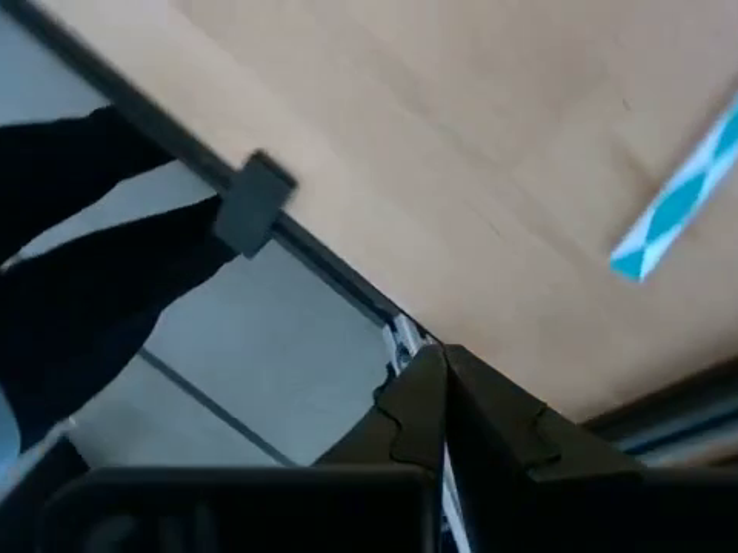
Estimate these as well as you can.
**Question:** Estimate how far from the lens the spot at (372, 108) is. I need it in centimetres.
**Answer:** 20.5

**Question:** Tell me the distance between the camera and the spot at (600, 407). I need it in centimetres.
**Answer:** 25.4

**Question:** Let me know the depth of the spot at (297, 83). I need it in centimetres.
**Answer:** 21.1

